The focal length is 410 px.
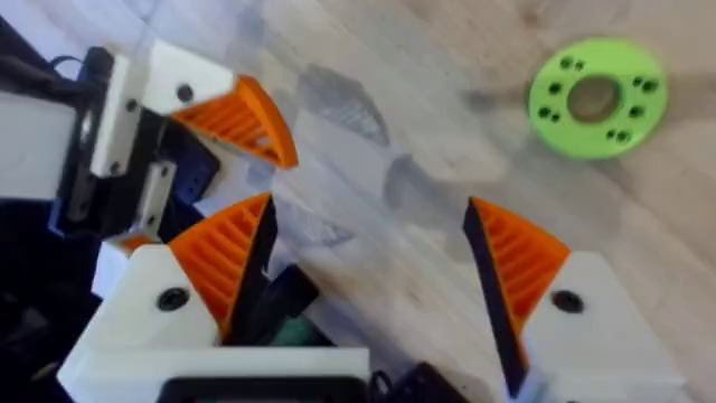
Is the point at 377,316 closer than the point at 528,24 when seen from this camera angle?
No

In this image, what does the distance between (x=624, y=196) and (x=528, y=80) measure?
0.119 m

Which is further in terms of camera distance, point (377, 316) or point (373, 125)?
point (377, 316)

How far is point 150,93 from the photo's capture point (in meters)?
0.235

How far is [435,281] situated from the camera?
15.35 inches

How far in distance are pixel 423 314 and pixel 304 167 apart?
18.7cm

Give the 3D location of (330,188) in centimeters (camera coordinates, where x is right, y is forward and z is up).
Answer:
(-3.2, 40.8, 0.7)

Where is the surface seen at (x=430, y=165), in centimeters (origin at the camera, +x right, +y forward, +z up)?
(6.1, 37.0, 2.8)

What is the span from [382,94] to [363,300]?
0.207 metres

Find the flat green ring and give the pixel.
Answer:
(599, 94)

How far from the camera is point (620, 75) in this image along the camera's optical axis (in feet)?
0.956

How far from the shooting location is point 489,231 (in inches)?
6.09

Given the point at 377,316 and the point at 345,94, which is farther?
the point at 377,316

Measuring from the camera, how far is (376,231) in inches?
15.79

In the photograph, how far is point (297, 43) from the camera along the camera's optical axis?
1.276 feet

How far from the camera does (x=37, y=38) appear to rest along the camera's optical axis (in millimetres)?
497

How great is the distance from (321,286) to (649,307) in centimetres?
29.5

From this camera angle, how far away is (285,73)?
40.0 cm
